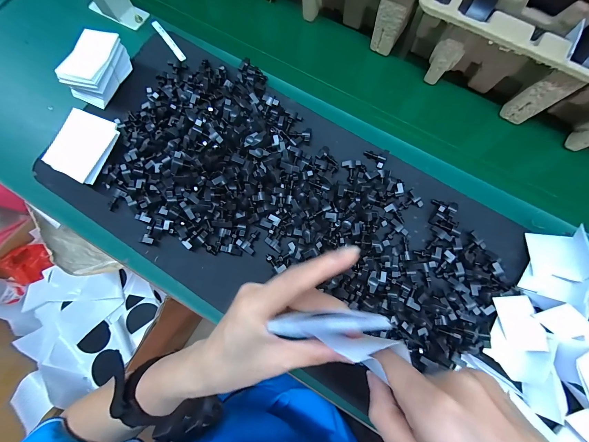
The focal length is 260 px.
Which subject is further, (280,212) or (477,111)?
(477,111)

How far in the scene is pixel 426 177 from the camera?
14.15 inches

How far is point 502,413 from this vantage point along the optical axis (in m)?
0.132

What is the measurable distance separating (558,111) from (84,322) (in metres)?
1.123

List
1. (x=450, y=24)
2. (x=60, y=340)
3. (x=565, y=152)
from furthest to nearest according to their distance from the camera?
(x=60, y=340), (x=565, y=152), (x=450, y=24)

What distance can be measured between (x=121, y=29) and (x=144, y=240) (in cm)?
35.2

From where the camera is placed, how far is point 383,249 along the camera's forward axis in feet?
1.068

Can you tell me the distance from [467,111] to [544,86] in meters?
0.113

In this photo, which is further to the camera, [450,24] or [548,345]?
[450,24]

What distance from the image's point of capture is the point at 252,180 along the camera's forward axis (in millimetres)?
325

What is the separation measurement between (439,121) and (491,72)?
0.340ft

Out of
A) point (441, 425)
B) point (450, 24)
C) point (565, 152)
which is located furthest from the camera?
point (565, 152)

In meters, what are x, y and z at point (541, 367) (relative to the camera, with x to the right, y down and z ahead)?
(0.271, 0.160, 0.284)

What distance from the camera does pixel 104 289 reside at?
76.2 cm

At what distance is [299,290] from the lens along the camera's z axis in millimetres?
167

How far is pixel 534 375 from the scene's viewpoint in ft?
0.947

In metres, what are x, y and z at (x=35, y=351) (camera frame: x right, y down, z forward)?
(-0.673, 0.339, 0.674)

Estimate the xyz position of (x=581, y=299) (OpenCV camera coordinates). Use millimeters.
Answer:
(320, 87, 288)

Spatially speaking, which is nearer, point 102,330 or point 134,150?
point 134,150

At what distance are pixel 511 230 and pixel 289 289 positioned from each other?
343 mm

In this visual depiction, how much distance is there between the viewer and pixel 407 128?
50.2 cm

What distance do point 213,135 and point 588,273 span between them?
1.493ft

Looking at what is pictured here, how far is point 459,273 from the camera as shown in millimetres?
319
